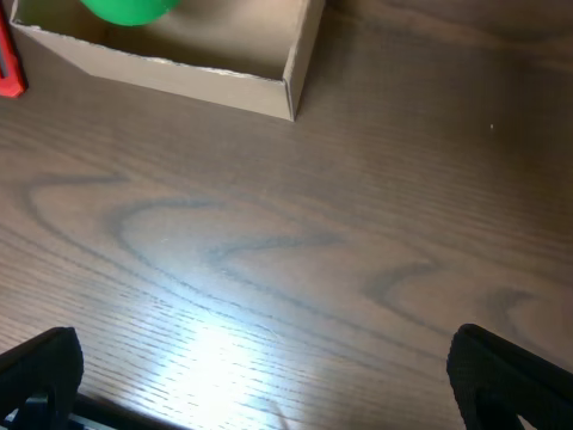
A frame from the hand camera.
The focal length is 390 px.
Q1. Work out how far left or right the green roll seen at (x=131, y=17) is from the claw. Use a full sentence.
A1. The arm's lateral step to align the jaws with the green roll seen at (x=131, y=17) is 8.6 cm to the left.

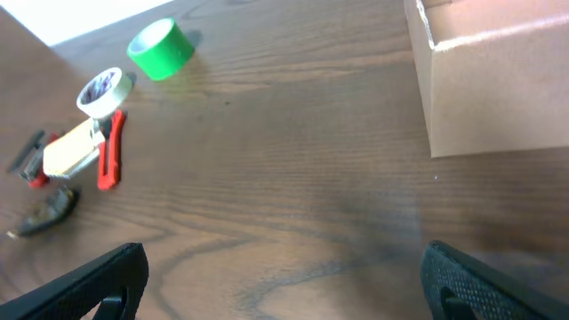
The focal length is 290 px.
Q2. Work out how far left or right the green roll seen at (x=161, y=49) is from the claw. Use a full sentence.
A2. The arm's lateral step to align the jaws with the green roll seen at (x=161, y=49) is 17.7 cm to the left.

